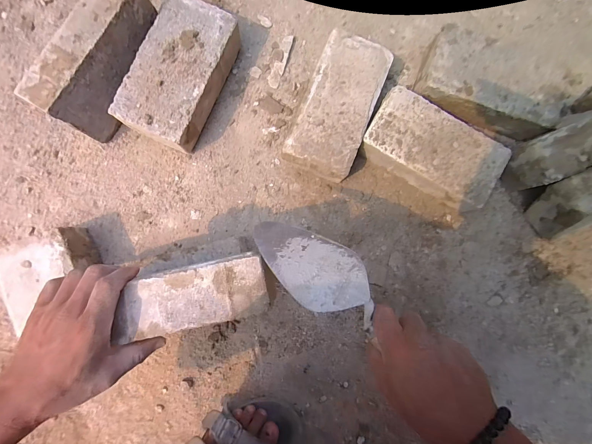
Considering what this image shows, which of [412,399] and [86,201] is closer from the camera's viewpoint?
[412,399]

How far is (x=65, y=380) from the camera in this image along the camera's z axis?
0.783 ft

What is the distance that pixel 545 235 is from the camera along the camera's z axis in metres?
0.437

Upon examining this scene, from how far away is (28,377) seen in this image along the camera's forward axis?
0.233 m

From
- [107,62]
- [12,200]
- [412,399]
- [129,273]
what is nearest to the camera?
[412,399]

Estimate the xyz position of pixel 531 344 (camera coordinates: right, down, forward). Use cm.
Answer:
(35.8, 18.7, 42.3)

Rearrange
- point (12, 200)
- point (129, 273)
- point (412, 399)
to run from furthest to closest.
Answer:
1. point (12, 200)
2. point (129, 273)
3. point (412, 399)

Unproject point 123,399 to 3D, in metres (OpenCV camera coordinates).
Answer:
(-0.272, 0.279, 0.437)

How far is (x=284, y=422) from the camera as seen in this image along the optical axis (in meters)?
0.427

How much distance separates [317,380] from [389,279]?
20.0cm

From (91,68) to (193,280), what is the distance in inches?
12.73

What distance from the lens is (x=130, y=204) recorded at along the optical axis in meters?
0.451

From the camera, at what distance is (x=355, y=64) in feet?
1.365

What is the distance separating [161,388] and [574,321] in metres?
0.645

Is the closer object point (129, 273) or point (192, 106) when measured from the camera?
point (129, 273)

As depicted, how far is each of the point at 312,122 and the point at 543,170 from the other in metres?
0.323

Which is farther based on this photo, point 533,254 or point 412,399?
point 533,254

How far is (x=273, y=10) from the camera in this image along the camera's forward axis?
47.4cm

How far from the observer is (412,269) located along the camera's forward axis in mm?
458

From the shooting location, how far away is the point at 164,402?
0.438m

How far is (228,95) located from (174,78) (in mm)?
93

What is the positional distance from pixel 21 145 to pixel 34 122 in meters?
0.042

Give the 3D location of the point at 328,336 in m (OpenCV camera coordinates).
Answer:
(0.054, 0.187, 0.456)
